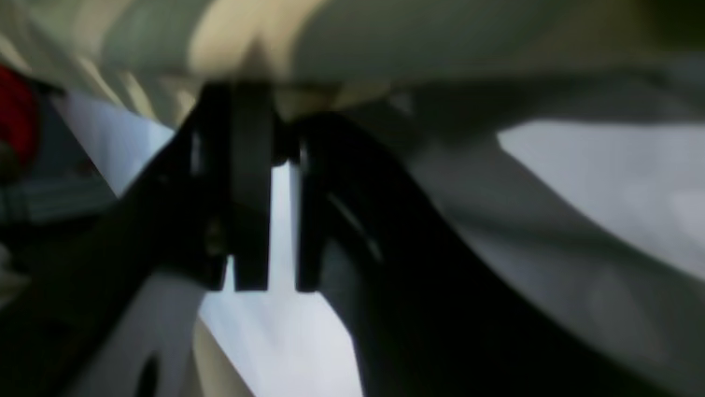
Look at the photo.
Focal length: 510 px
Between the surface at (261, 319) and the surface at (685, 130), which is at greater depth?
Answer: the surface at (261, 319)
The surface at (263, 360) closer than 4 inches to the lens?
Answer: no
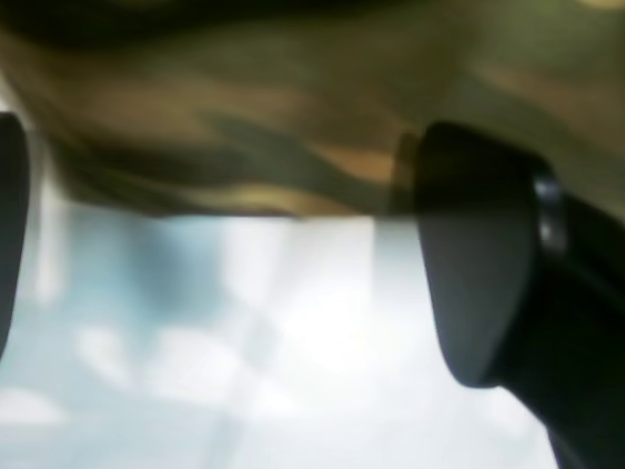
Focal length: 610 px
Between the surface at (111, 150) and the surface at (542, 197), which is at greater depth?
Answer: the surface at (111, 150)
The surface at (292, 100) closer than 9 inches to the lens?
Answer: yes
